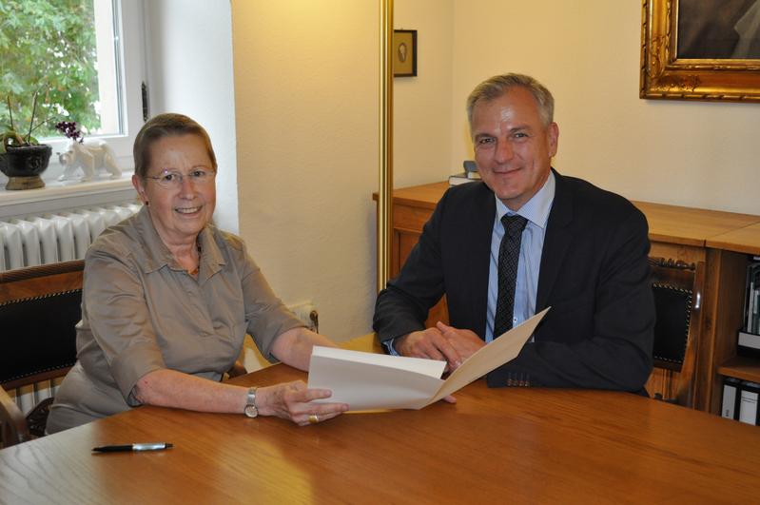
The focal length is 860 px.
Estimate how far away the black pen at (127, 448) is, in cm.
148.6
